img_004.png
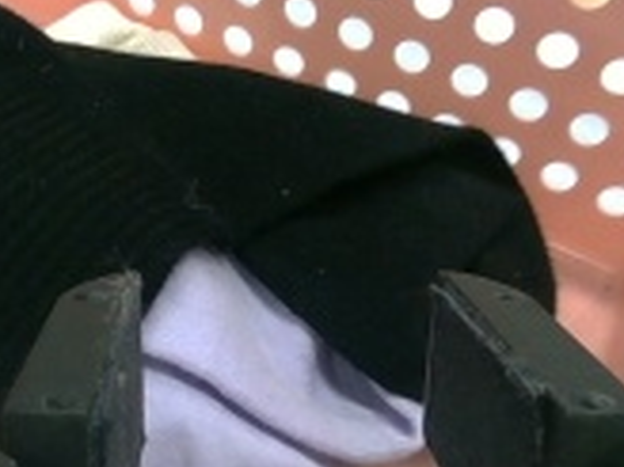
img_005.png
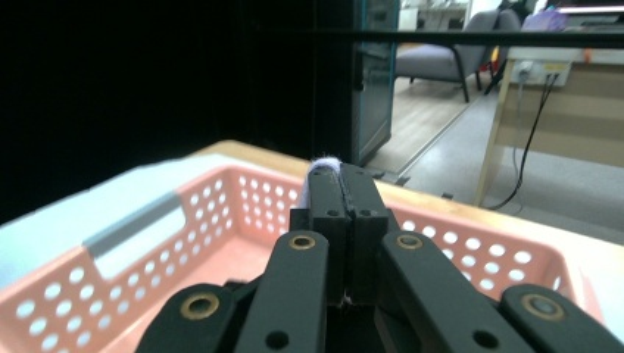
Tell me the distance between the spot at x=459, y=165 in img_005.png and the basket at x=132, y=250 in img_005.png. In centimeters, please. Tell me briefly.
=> roughly 185.6 cm
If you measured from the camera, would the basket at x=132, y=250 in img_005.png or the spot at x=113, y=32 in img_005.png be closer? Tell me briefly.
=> Closer: the basket at x=132, y=250 in img_005.png
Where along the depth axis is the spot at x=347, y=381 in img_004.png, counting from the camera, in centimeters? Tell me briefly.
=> The spot at x=347, y=381 in img_004.png sits about 16.7 cm away.
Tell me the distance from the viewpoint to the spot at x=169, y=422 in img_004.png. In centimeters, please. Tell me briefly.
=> About 14.5 cm from the camera.
